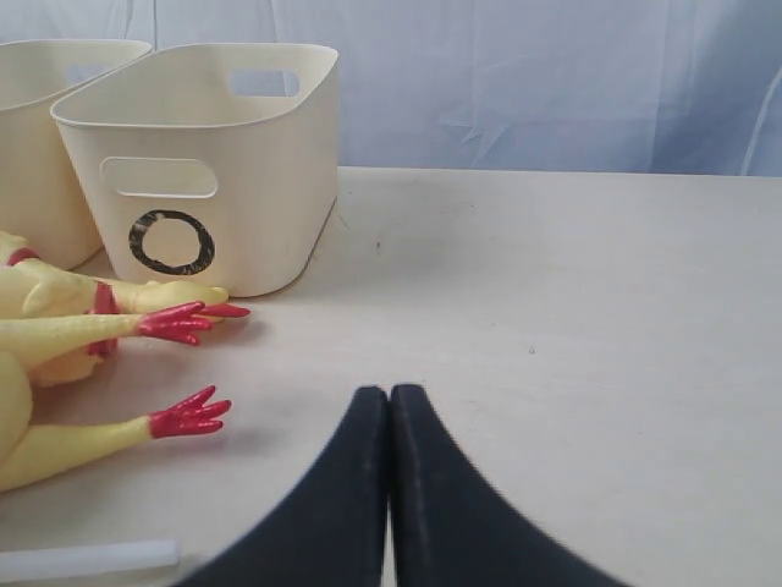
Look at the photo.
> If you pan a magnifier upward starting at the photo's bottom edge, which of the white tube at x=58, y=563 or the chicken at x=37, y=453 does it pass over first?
The white tube
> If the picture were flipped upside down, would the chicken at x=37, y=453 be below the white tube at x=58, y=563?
Yes
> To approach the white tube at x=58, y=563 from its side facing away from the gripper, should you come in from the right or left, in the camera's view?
Left
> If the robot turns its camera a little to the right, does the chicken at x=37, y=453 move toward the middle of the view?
No
